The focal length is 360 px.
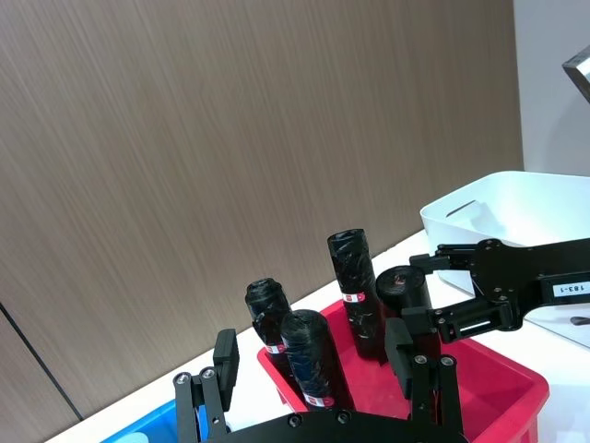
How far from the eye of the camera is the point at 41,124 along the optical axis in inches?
17.21

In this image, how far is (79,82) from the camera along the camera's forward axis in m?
0.45

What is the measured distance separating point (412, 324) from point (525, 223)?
0.45 m

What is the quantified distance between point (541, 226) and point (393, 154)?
27.0 cm

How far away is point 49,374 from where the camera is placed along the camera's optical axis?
1.593 ft

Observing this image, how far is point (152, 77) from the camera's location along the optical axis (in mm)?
481

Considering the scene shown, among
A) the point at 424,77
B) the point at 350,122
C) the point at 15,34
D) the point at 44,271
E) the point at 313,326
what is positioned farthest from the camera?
the point at 424,77

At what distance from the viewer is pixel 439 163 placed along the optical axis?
2.412 feet

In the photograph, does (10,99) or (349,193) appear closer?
(10,99)

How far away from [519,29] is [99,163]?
0.83 meters

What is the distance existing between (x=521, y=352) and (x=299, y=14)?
0.55m

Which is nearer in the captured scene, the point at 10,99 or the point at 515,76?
the point at 10,99

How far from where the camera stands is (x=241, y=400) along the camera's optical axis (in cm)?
46.9

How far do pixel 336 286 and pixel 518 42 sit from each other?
0.63 metres

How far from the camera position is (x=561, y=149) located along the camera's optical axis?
76.9cm

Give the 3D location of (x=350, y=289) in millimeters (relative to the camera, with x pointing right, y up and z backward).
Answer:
(64, -87, -433)

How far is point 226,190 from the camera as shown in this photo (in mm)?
552

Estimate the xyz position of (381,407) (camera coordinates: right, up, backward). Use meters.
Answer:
(0.091, -0.207, -0.391)

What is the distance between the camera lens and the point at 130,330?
522 millimetres

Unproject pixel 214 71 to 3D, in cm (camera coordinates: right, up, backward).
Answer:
(-11.7, 20.6, -51.4)

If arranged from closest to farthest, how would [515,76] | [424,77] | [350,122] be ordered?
[350,122], [424,77], [515,76]

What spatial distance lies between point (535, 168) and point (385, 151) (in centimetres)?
42.1

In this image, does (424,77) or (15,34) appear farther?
(424,77)
